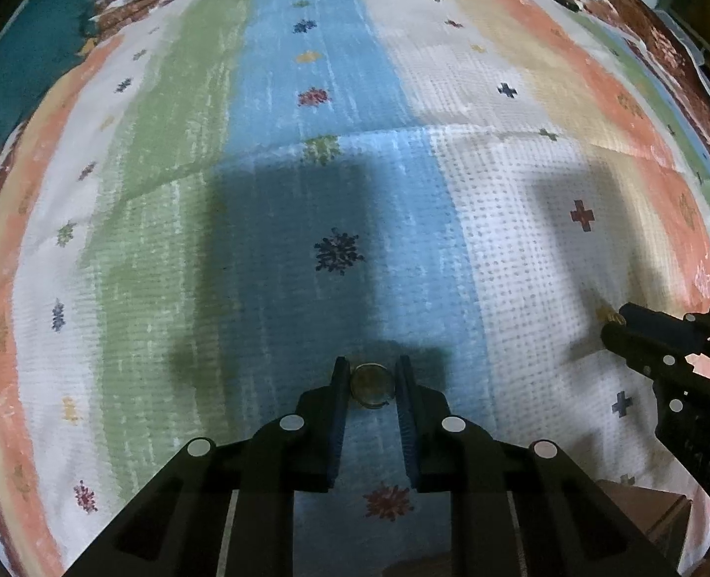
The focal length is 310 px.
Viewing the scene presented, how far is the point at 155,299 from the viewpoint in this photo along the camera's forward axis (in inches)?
5.15

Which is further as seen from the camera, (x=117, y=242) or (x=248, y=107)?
(x=248, y=107)

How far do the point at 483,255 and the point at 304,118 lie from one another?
129 millimetres

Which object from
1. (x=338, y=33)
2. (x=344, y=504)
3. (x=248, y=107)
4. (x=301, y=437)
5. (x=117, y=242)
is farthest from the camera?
(x=338, y=33)

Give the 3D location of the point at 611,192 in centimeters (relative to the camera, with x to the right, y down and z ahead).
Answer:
(17.5, -6.8, 14.6)

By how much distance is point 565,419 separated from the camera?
116 mm

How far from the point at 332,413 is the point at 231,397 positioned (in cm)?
6.2

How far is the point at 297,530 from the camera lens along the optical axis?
10.3 cm

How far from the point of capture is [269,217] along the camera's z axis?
0.143m

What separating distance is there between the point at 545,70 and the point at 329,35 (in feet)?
0.640

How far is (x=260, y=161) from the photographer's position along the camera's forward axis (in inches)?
5.95

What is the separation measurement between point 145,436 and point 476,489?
14.8 centimetres

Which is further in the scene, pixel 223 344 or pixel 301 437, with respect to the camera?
pixel 223 344

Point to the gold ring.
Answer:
(373, 385)

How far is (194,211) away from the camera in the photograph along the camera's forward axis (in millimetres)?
144

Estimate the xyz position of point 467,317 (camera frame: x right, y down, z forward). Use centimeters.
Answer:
(5.0, 1.3, 12.9)

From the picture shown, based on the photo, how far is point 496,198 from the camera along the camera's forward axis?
0.141 metres

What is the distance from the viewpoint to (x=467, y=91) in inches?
6.58
